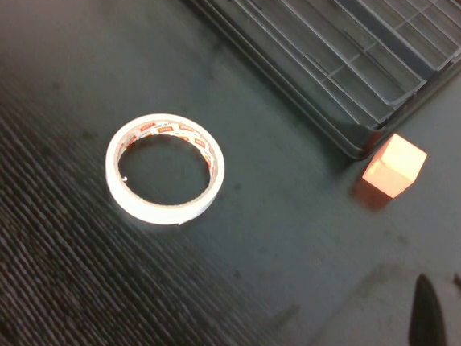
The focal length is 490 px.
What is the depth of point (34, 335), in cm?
32.2
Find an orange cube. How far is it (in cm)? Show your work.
Position in the image: (393, 166)
Endpoints: (380, 190), (411, 142)
Size in pixels = sqrt((411 - 380)^2 + (190 - 142)^2) = 57 px
Real size ≈ 5.3 cm
Distance from the camera = focal length * real size / size in pixels = 490 * 5.3 / 57 = 45.6 cm
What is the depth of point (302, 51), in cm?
50.2
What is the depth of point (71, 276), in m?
0.347
